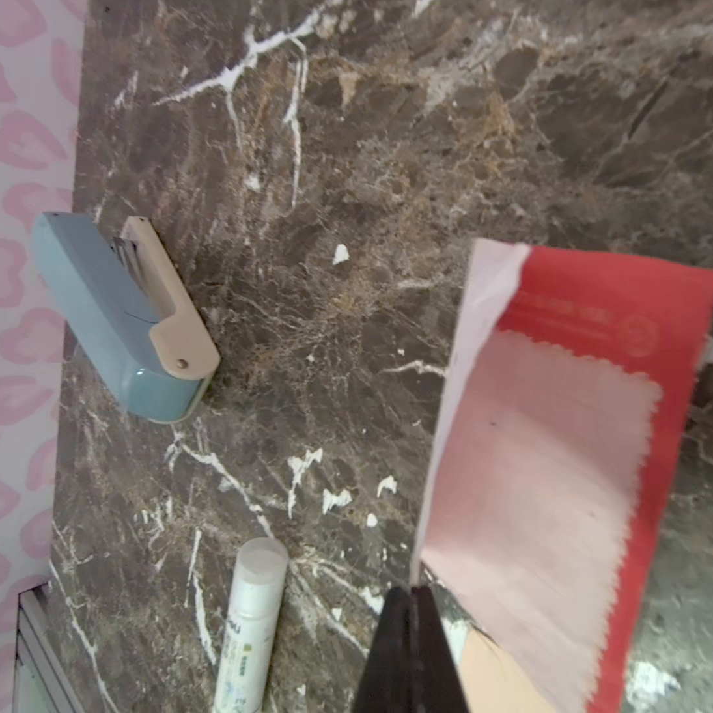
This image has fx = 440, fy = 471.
Physically, the blue stapler @ (x=117, y=288) is about 14.7 centimeters in length.
The estimated depth of the white glue stick from the camera is 21.4 centimeters.
The depth of the blue stapler @ (x=117, y=288) is 26.0 centimeters.
